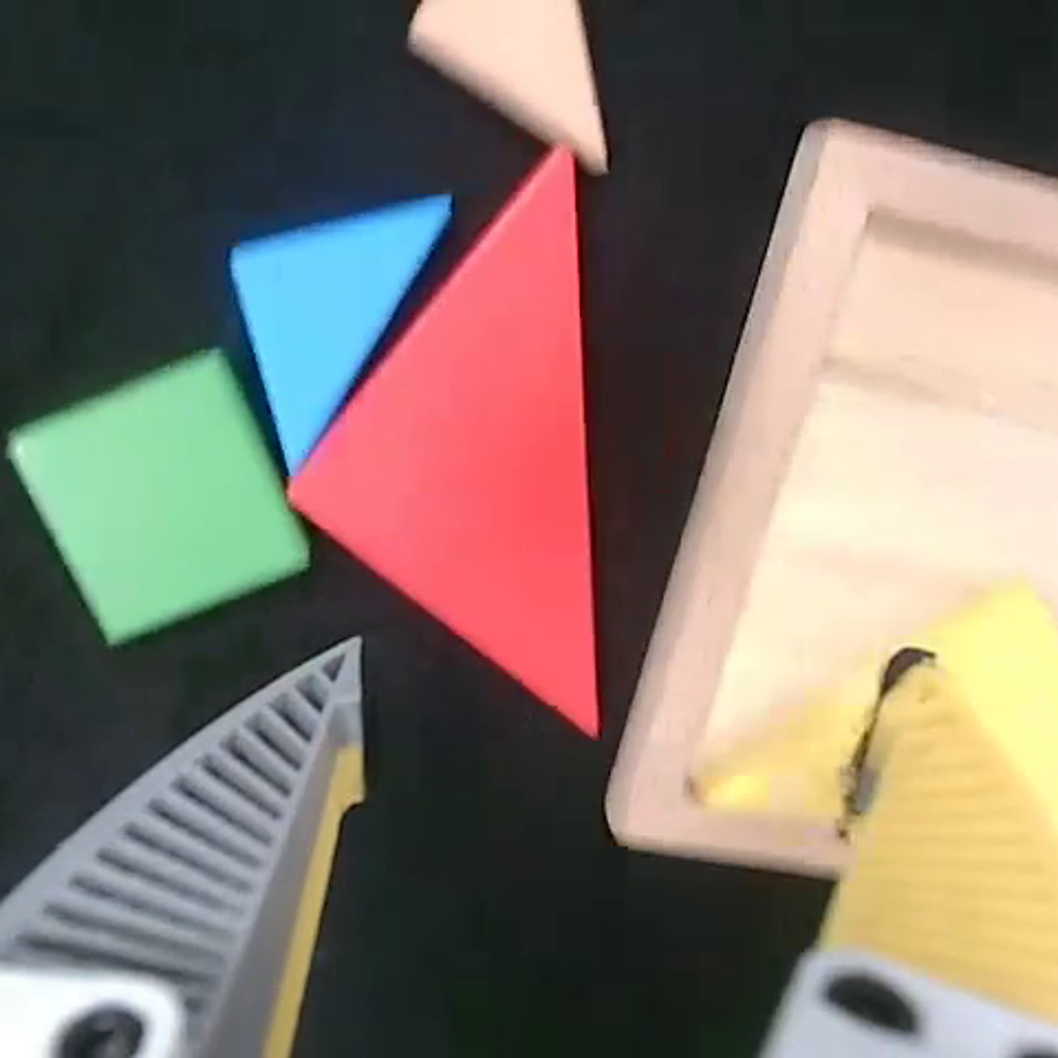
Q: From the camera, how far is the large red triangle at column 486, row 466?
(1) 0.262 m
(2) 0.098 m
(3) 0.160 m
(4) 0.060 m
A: 3
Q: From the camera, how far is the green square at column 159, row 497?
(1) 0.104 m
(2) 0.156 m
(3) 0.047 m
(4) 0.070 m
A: 2
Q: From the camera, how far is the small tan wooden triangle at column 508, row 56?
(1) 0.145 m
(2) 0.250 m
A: 1
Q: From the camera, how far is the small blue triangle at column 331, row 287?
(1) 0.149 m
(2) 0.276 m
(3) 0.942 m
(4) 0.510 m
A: 1
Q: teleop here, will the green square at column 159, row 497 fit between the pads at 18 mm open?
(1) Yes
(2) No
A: 2
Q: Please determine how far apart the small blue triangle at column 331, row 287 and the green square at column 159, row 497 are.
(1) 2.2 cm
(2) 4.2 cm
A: 2
